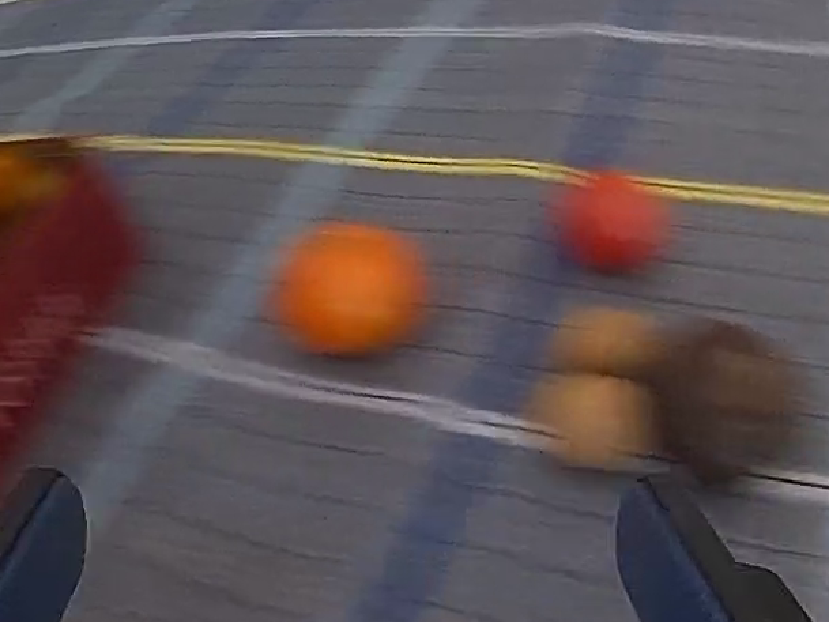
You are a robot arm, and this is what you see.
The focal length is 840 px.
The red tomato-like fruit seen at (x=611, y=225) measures 3 centimetres across.
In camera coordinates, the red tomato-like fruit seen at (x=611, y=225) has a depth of 24 centimetres.
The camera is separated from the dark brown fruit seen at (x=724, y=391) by 17 centimetres.
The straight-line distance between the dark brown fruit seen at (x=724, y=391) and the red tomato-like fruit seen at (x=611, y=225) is 7 centimetres.
